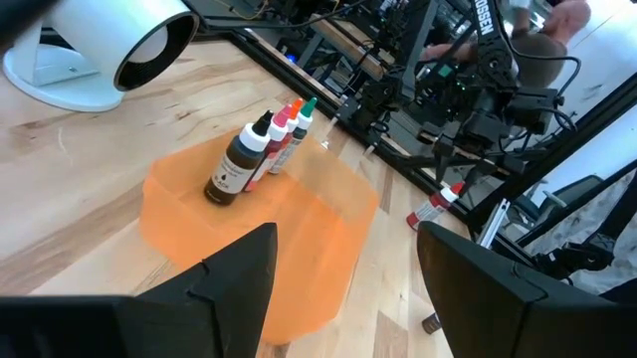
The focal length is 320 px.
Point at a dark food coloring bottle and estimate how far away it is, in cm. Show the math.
Pixel: (242, 159)
Edges: (227, 148), (256, 165)
Apparent size = √((256 - 227)² + (165 - 148)²) = 34 px
Actual size ≈ 3.4 cm
Distance = focal length · actual size / apparent size = 320 · 3.4 / 34 = 32.0 cm
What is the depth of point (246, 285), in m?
0.08
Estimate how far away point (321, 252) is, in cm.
41.5
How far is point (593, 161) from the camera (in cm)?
299.0
